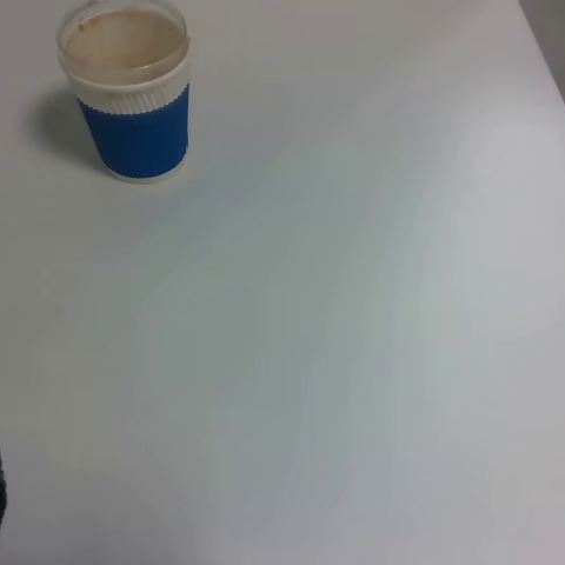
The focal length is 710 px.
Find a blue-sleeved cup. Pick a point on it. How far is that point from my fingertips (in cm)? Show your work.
Where the fingertips would meet: pixel (306, 468), depth ≈ 12.0 cm
Blue-sleeved cup: pixel (133, 97), depth ≈ 39.9 cm
Ahead = object depth - fingertip depth = 39.9 - 12.0 = 27.9 cm
Right of the fingertips ≈ -8.6 cm
Down from the fingertips ≈ -13.7 cm
Straight-line distance = √(ahead² + right² + down²) = √(27.9² + (-8.6)² + (-13.7)²) = 32.2 cm
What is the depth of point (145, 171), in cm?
45.4
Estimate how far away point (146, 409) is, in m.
0.36
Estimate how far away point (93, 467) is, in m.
0.34
